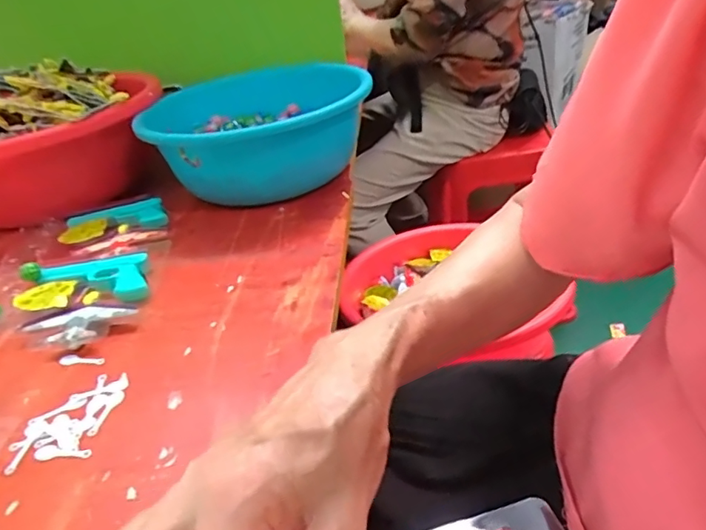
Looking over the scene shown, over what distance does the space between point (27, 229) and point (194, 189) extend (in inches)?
9.06

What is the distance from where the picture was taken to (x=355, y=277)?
840mm

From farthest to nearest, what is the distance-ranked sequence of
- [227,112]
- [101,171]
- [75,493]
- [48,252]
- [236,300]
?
[227,112] → [101,171] → [48,252] → [236,300] → [75,493]

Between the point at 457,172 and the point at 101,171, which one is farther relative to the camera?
the point at 457,172

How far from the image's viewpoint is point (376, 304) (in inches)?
32.13

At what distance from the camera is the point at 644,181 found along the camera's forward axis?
0.26m

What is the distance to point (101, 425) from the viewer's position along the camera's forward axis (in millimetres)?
360

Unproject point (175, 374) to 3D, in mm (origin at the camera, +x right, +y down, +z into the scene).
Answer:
(-131, 81, 390)

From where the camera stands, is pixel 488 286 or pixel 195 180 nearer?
pixel 488 286

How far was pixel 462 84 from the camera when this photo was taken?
110.3cm

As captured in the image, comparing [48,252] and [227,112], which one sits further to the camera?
[227,112]

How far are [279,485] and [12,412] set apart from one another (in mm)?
292

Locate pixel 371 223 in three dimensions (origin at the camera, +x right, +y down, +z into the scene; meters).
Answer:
(0.043, -0.093, 1.191)

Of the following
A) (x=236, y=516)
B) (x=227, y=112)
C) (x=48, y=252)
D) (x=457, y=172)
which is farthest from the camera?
(x=457, y=172)

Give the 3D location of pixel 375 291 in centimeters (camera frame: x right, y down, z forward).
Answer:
(3.6, 4.2, 83.8)

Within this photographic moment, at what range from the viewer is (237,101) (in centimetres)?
75.0

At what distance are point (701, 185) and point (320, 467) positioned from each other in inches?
7.04

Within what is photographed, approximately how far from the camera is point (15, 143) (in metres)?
0.56

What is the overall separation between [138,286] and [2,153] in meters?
0.25

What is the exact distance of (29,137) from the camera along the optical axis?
0.56 meters

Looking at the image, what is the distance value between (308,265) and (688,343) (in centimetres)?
32.3

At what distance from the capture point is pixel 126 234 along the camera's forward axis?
0.57 m

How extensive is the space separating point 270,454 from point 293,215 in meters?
0.40
